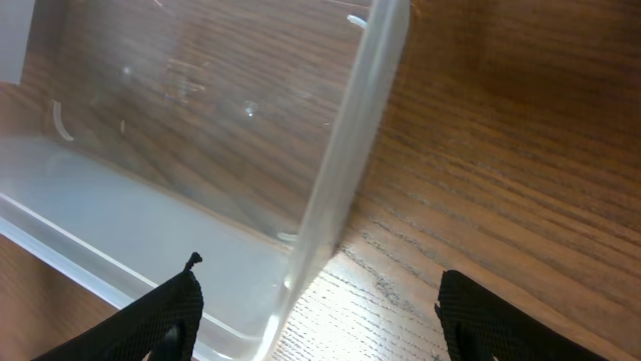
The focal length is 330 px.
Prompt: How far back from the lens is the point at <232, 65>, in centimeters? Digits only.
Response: 22.7

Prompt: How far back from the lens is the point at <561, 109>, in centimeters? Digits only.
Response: 16.3

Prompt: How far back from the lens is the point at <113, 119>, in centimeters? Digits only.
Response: 26.8

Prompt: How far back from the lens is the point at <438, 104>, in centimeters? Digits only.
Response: 18.2

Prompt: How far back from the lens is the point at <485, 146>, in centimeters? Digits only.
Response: 17.5

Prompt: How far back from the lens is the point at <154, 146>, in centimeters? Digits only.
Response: 25.4

